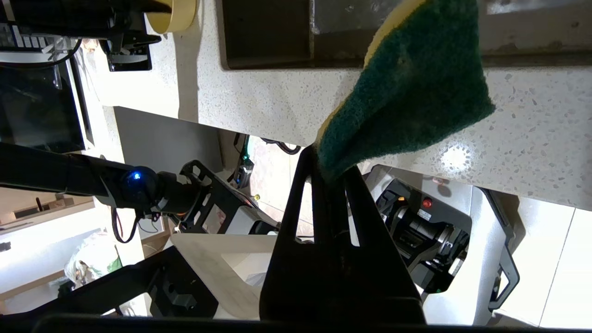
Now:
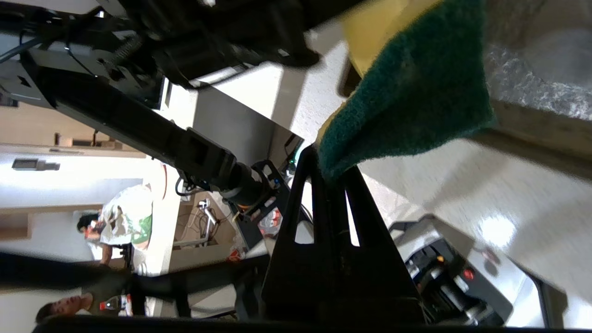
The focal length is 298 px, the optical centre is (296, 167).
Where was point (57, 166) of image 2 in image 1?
[8, 245]
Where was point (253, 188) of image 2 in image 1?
[183, 191]
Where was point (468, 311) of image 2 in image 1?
[439, 238]
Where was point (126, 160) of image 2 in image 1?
[79, 214]
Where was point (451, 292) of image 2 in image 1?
[419, 226]
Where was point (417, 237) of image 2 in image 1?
[375, 186]
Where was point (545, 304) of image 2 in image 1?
[496, 207]
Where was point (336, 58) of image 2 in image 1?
[209, 34]
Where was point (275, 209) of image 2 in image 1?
[215, 205]
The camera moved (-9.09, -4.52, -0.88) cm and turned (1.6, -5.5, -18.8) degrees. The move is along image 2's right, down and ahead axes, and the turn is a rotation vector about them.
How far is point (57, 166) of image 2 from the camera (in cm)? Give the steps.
In image 1: (8, 245)
Lens distortion: small
With the camera's turn undone = (8, 245) rotated by (-1.6, 5.5, 18.8) degrees = (48, 162)
Disparity in x = 48 - 57 = -9 px, too small to triangulate
Estimated depth ≈ 284.1 cm
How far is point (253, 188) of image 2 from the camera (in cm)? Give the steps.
In image 1: (183, 191)
Lens distortion: small
With the camera's turn undone = (183, 191) rotated by (-1.6, 5.5, 18.8) degrees = (211, 166)
Disparity in x = 211 - 253 = -42 px
Pixels from centre = 211 - 296 = -85 px
Depth = (focal length · move right - pixels from centre · move ahead) / disparity = (298 · (-9.09) - (-85) · (-0.88)) / (-42) = (-2708.82 - 74.8) / (-42) = -2783.62 / (-42) = 66.3 cm
